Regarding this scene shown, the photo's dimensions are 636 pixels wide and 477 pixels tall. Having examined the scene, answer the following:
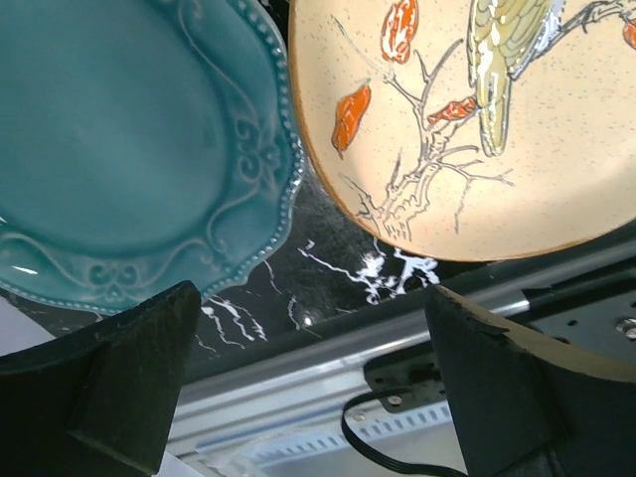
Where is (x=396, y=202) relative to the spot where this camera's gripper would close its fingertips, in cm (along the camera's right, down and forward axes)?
(4.0, -3.9, 4.3)

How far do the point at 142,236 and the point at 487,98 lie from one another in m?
0.184

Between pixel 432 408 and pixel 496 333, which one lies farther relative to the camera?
pixel 432 408

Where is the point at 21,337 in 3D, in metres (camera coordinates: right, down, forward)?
(-0.200, 0.064, 0.257)

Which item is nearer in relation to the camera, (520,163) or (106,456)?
(106,456)

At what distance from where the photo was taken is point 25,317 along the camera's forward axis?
0.836ft

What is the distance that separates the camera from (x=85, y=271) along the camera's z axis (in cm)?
21.3

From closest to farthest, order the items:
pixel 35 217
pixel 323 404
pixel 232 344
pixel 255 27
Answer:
pixel 255 27, pixel 35 217, pixel 232 344, pixel 323 404

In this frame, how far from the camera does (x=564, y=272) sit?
0.838 feet

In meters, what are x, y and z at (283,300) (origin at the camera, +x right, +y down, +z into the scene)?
(-0.023, 0.038, 0.254)

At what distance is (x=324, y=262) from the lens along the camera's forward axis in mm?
236

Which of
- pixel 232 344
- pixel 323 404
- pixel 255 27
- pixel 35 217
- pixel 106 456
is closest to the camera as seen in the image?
pixel 106 456

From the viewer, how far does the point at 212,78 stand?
157mm

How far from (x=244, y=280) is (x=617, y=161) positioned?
0.195m

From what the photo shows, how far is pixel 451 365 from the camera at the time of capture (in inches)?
4.79

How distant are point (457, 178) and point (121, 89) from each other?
158 millimetres

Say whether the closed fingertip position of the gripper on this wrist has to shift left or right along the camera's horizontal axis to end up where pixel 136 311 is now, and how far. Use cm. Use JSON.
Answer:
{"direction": "left", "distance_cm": 4.9}

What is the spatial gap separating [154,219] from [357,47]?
0.428 ft

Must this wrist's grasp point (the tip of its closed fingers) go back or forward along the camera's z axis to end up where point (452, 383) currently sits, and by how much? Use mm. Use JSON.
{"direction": "back", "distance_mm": 28}

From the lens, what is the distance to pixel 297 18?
0.133m

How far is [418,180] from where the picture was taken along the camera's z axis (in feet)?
0.624

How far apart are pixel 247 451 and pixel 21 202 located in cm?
29.5

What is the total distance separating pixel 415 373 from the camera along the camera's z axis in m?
0.297

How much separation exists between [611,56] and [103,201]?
0.242 metres

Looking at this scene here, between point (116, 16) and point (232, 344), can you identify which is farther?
point (232, 344)

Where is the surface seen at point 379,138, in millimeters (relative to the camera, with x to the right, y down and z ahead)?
(27, -47, 176)

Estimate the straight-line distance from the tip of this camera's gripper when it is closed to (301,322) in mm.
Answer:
123
